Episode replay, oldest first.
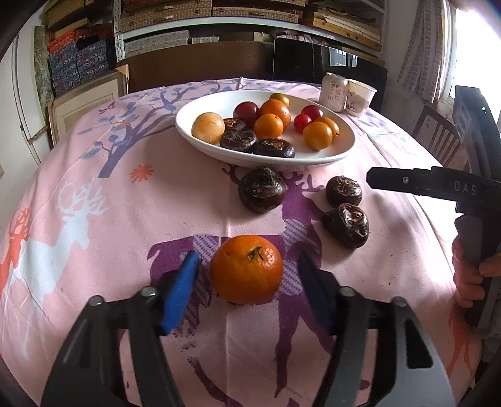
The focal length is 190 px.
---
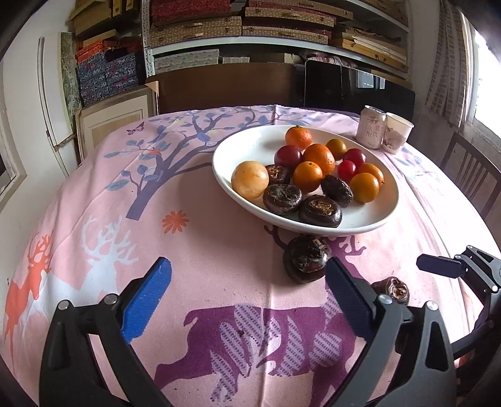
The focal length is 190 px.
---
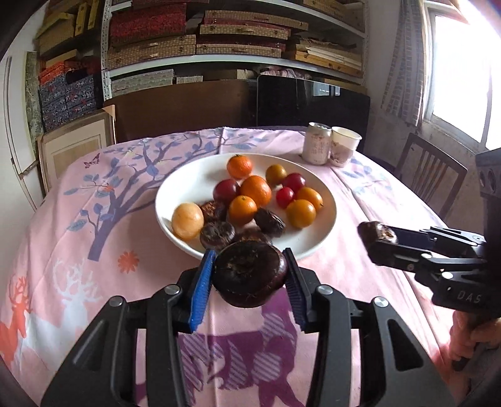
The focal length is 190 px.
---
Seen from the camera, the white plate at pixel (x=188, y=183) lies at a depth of 30 cm.
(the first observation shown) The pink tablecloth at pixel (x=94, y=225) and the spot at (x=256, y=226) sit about 16 cm from each other.
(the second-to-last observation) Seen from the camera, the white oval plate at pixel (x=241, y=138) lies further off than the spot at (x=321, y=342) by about 18 cm.
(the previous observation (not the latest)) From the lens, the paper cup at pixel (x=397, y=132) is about 30 cm away.
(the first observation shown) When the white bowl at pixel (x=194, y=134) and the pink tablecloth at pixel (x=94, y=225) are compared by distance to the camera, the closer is the pink tablecloth.
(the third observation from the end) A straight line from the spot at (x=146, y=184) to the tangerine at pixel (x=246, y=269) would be 15 cm long.
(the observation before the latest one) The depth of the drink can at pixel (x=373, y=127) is 32 cm.
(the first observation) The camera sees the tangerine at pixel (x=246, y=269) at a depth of 10 cm.
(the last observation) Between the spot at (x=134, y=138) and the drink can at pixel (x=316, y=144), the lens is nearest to the drink can at pixel (x=316, y=144).
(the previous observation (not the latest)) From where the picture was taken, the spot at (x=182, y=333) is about 12 cm away.
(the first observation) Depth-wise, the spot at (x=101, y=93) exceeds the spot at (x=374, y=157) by 47 cm.
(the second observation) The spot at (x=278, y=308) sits 14 cm from the camera.
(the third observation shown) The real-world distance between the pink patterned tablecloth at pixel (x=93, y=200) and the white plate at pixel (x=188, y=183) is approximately 20 cm.
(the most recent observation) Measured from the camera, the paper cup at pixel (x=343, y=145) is 38 cm away.
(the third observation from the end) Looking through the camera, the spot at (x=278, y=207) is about 18 cm away.
